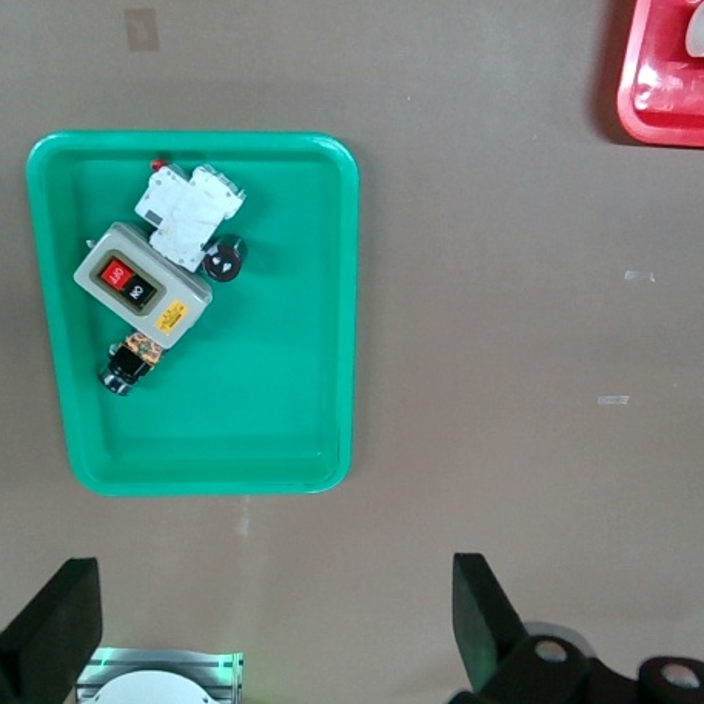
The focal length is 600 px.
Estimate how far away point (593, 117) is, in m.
0.496
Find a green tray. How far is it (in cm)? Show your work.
Pixel: (245, 410)
Edge pixels: (192, 133), (192, 493)
Size in the image = 493 - 133 = 360 px
Physical size ≈ 33.1 cm
Distance = focal length · physical size / size in the image = 600 · 33.1 / 360 = 55.2 cm
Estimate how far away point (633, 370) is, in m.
0.581
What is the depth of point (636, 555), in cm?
66.4
